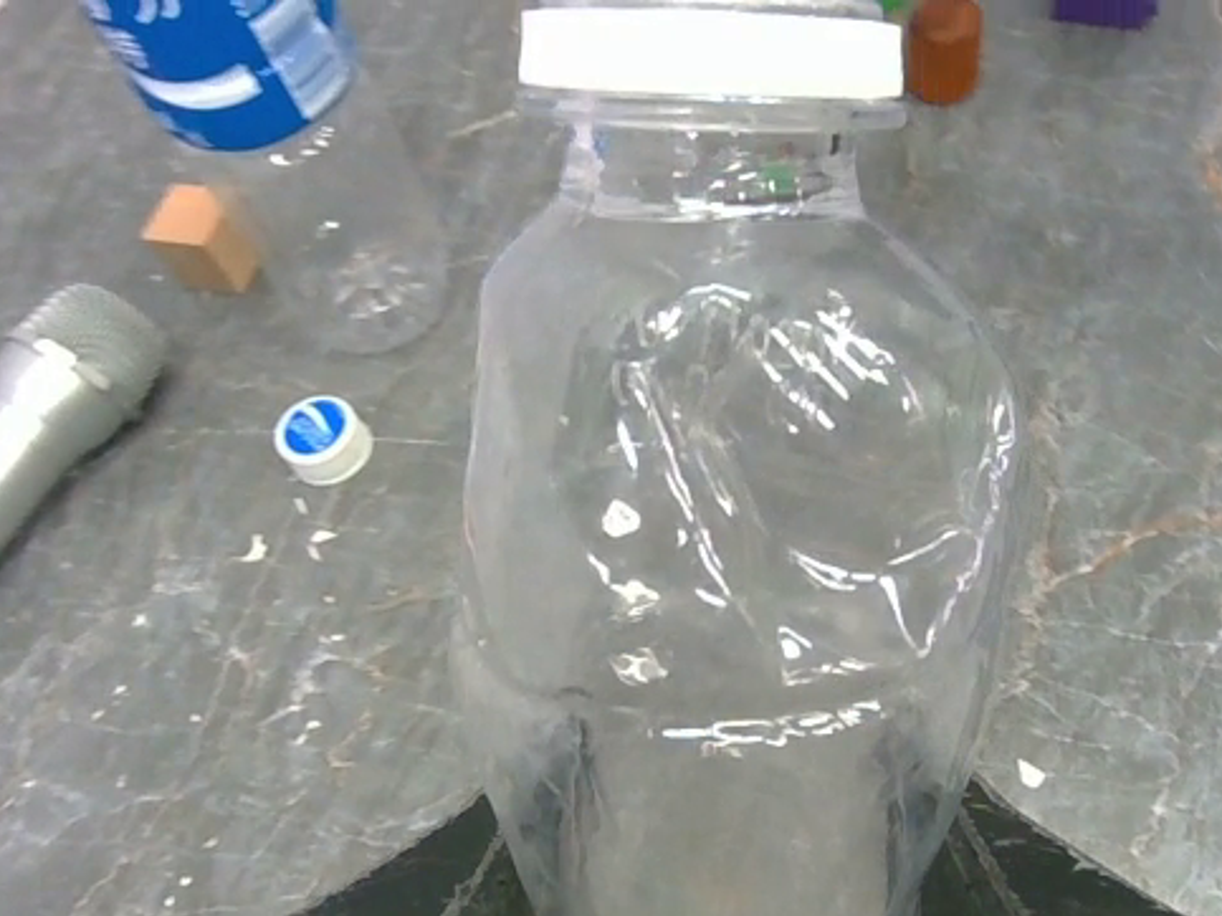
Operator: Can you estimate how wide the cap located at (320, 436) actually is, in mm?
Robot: The estimated width of the cap located at (320, 436) is 29 mm.
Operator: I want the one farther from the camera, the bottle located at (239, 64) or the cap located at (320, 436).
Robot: Between the cap located at (320, 436) and the bottle located at (239, 64), the one that lies farther from the camera is the cap.
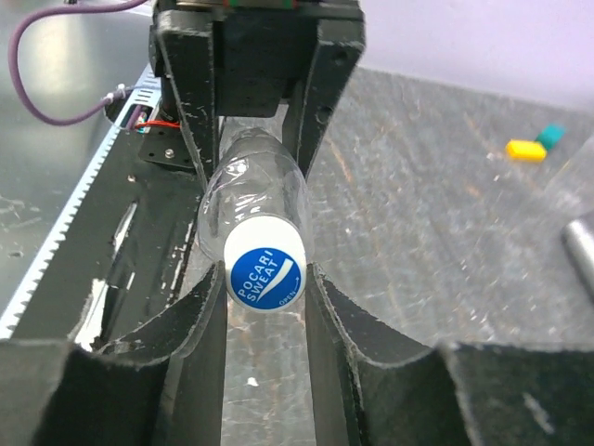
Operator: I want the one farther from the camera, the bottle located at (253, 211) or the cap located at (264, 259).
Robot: Between the cap located at (264, 259) and the bottle located at (253, 211), the one that lies farther from the camera is the bottle.
